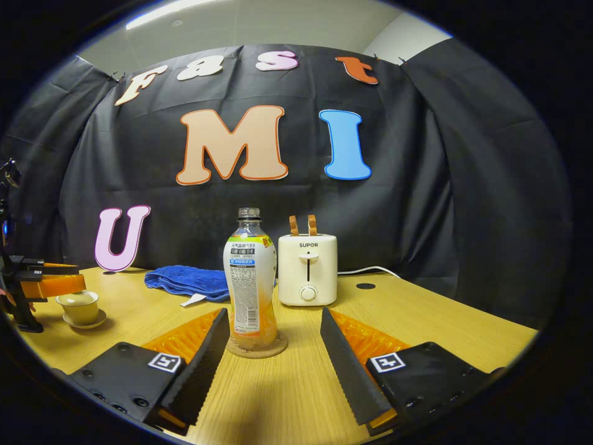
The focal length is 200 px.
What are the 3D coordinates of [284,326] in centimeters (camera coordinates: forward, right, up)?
(31.7, -1.8, -21.5)

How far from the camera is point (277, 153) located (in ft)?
2.098

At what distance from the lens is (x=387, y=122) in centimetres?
67.5

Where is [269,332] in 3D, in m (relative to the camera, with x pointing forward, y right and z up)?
(0.229, -0.034, -0.169)

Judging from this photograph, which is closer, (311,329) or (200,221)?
(311,329)

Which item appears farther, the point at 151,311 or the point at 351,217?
the point at 351,217

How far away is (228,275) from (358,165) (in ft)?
2.054

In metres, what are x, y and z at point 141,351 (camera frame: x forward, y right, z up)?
(0.055, -0.076, -0.074)

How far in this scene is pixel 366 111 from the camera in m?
0.668

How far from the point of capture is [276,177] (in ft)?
2.134

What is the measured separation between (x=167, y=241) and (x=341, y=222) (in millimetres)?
656

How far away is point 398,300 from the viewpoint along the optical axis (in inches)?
15.62

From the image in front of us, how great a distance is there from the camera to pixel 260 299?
21.9 cm

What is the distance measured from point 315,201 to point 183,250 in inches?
20.77

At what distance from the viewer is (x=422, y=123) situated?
64.3cm

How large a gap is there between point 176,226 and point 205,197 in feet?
0.557

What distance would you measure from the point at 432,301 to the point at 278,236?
530mm

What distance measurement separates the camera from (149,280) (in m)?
0.437

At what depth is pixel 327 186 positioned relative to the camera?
67.7cm

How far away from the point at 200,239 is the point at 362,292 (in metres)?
0.571
